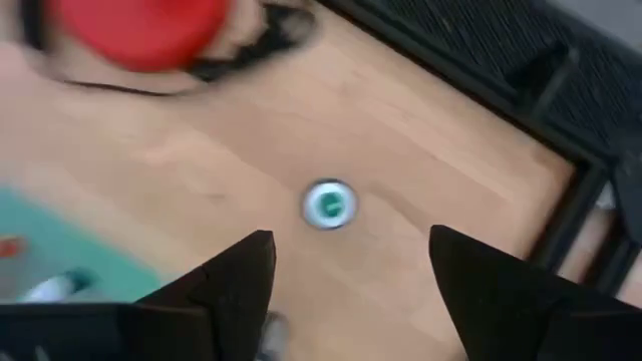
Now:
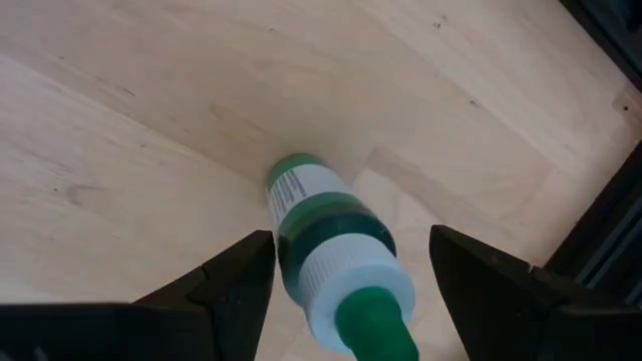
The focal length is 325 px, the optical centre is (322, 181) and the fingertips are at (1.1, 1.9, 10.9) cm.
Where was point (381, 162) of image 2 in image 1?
[378, 190]
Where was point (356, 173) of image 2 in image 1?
[364, 196]
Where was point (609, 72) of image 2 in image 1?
[520, 138]
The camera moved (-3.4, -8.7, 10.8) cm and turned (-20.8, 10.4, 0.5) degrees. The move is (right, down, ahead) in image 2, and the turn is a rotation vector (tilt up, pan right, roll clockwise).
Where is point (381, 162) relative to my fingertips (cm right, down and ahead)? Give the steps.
Match in image 1: (378, 190)
Lens distortion: small
Without the rotation = (378, 190) rotated by (20.8, -10.4, -0.5) degrees = (319, 68)
Disparity in y = 68 − 162 = -94 px
Pixels from centre = 68 − 181 = -113 px
Depth = (focal length × move down − pixels from centre × move ahead) / disparity = (325 × (-8.7) − (-113) × 10.8) / (-94) = (-2827.5 − (-1220.4)) / (-94) = -1607.1 / (-94) = 17.1 cm
Right of the camera = (x − centre x) × depth / focal length = (381 − 322) × 17.1 / 325 = 3.1 cm
Down from the camera = (y − centre y) × depth / focal length = (162 − 181) × 17.1 / 325 = -1.0 cm
From the fingertips = (right, down, depth) − fingertips = (3.1, -1.0, 17.1) − (1.1, 1.9, 10.9) = (2.0, -2.9, 6.2) cm
Between the fingers? no
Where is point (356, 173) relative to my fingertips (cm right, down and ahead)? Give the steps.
Match in image 1: (364, 196)
Lens distortion: small
Without the rotation = (364, 196) rotated by (20.8, -10.4, -0.5) degrees = (304, 74)
Disparity in y = 74 − 173 = -99 px
Pixels from centre = 74 − 181 = -107 px
Depth = (focal length × move down − pixels from centre × move ahead) / disparity = (325 × (-8.7) − (-107) × 10.8) / (-99) = (-2827.5 − (-1155.6)) / (-99) = -1671.9 / (-99) = 16.9 cm
Right of the camera = (x − centre x) × depth / focal length = (356 − 322) × 16.9 / 325 = 1.8 cm
Down from the camera = (y − centre y) × depth / focal length = (173 − 181) × 16.9 / 325 = -0.4 cm
From the fingertips = (right, down, depth) − fingertips = (1.8, -0.4, 16.9) − (1.1, 1.9, 10.9) = (0.7, -2.3, 6.0) cm
Between the fingers? no
